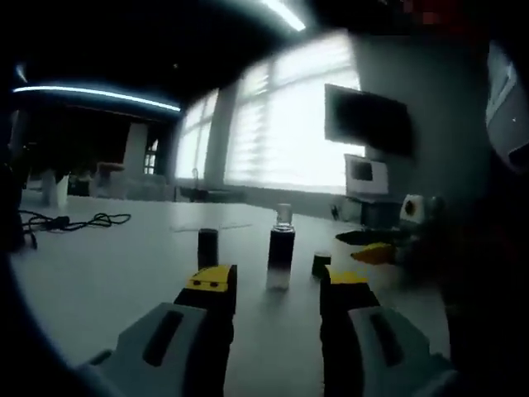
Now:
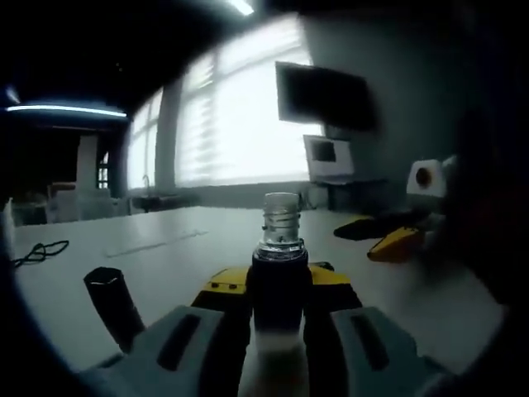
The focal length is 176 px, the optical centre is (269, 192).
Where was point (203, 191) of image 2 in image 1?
[251, 191]
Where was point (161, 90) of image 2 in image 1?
[216, 91]
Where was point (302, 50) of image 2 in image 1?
[352, 70]
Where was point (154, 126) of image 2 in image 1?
[207, 124]
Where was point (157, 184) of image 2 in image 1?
[206, 178]
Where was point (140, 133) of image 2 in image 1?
[192, 128]
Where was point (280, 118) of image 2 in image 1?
[325, 137]
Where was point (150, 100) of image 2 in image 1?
[205, 99]
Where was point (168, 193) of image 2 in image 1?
[216, 187]
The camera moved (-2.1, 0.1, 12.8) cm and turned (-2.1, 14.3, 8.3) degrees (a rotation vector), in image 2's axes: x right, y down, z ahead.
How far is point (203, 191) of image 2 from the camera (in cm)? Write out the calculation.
In image 1: (251, 191)
Lens distortion: small
With the camera's turn undone = (251, 191) rotated by (2.1, -14.3, -8.3) degrees = (204, 190)
Parallax in x = 204 − 203 = 1 px, too small to triangulate
Estimated depth ≈ 176.9 cm
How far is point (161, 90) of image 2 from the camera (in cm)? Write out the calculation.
In image 1: (216, 91)
Lens distortion: too large to triangulate
Estimated depth ≈ 234.1 cm
